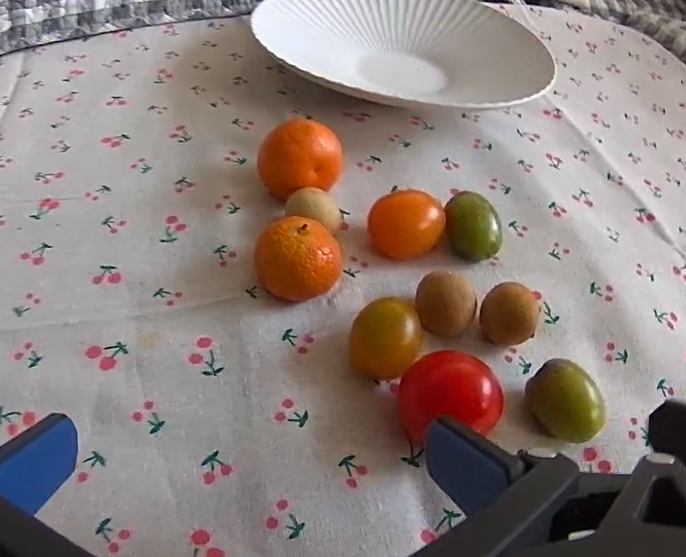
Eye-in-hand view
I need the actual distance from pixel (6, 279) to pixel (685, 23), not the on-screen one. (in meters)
approx 0.670 meters
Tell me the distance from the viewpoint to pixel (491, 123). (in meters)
Depth: 0.357 meters.
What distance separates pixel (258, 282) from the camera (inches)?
It's about 9.2 inches away.
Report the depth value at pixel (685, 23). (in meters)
It's roughly 0.476 meters from the lens.
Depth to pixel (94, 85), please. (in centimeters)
It's about 35.4 centimeters away.
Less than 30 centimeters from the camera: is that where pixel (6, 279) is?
Yes
